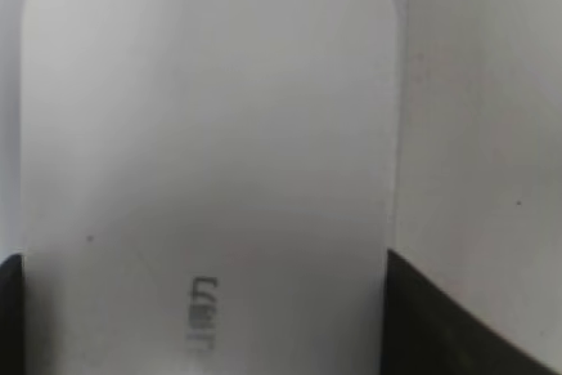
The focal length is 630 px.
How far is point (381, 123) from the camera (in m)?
0.10
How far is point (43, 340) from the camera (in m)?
0.11
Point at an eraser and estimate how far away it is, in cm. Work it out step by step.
Position in the image: (206, 209)
Edges: (24, 213), (386, 219)
Size in the image = √((386 − 24)² + (219 − 213)²) = 362 px
True size ≈ 6.0 cm
Distance = focal length × true size / size in the image = 630 × 6.0 / 362 = 10.4 cm
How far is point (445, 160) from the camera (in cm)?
14.9
